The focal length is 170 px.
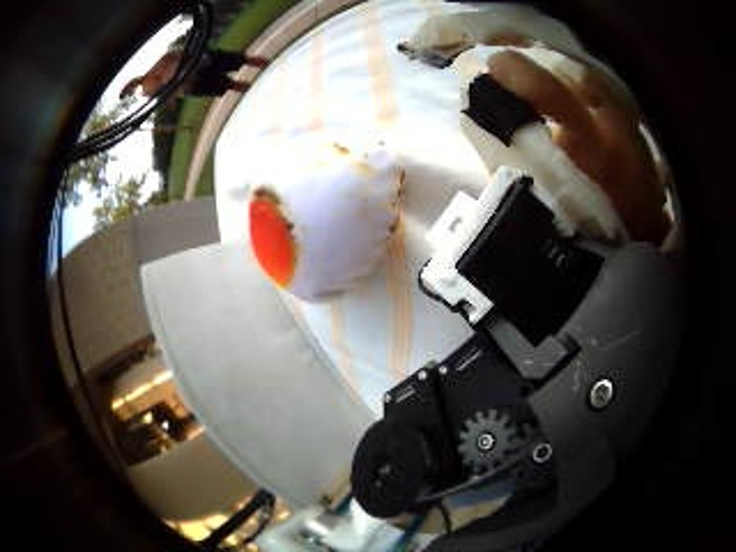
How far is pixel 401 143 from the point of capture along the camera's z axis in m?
0.10

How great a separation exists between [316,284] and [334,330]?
109 millimetres

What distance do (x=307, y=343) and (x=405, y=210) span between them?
7.34 inches

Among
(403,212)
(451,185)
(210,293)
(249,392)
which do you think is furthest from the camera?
(210,293)

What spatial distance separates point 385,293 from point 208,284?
0.19m

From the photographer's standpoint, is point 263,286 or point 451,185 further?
point 263,286

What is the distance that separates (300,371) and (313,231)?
17.7cm

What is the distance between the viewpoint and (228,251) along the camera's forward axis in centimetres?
18.9

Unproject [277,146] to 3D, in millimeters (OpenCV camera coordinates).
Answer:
(-102, -143, 157)

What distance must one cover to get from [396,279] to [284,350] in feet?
0.50

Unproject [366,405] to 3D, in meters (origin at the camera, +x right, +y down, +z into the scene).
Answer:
(0.000, 0.177, 0.196)

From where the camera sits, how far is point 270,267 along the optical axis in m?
0.10

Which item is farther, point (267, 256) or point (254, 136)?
point (254, 136)

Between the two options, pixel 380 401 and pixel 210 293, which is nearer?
pixel 210 293

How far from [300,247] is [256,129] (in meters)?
0.25

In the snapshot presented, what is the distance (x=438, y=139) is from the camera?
8.2 cm

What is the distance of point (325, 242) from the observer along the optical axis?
0.244 feet

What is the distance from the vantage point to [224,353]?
0.13m

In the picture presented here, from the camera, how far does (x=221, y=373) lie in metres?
0.12

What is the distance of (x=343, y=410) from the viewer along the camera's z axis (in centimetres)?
18.0

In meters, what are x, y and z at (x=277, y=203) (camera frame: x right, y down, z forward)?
(-0.041, -0.031, 0.071)

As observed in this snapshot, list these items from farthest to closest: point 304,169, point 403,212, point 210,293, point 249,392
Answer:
point 210,293
point 249,392
point 403,212
point 304,169

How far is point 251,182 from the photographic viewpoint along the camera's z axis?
20.2 centimetres
